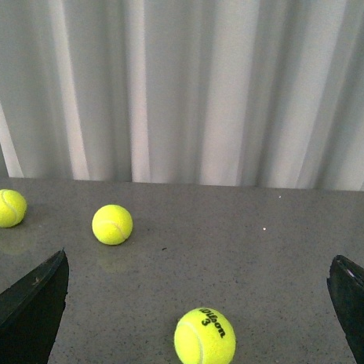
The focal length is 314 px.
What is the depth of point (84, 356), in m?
0.360
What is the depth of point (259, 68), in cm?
60.2
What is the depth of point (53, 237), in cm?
54.5
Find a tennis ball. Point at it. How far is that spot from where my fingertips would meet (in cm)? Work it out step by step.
Where the fingertips would meet: at (192, 262), depth ≈ 10.0 cm
Tennis ball: at (205, 341), depth ≈ 31.5 cm
Forward = object depth − fingertip depth = 31.5 − 10.0 = 21.5 cm
Right of the fingertips ≈ 2.9 cm
Down from the fingertips ≈ 12.9 cm
Total distance = √(forward² + right² + down²) = √(21.5² + 2.9² + 12.9²) = 25.2 cm
